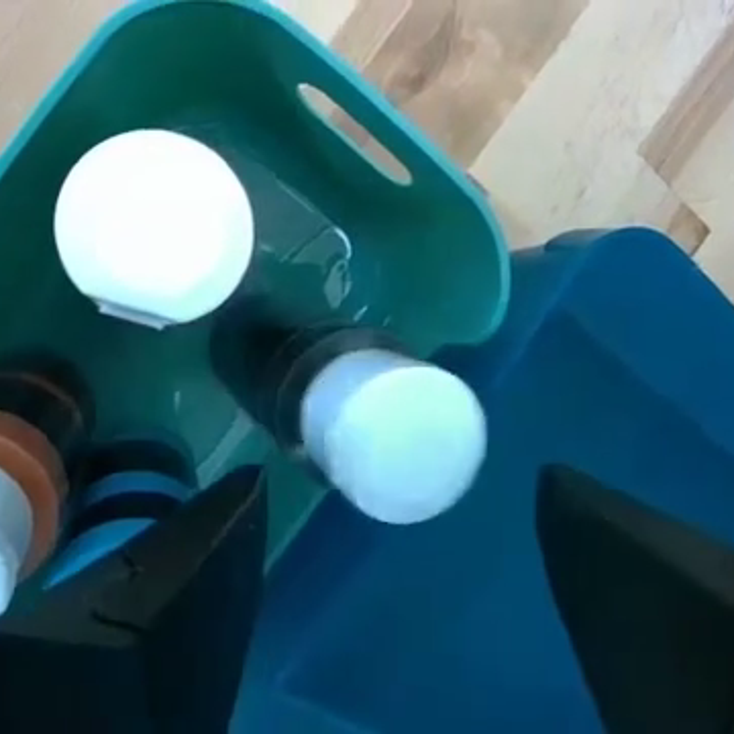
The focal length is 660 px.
fingertip-to-small teal plastic bin seen at (414,243) distance - 0.09 m
horizontal and vertical gripper correction for the white-capped paint bottle seen at (388,433) - left: 0.00 m / up: 0.01 m
lens-to-white-capped paint bottle seen at (388,433) distance - 0.10 m
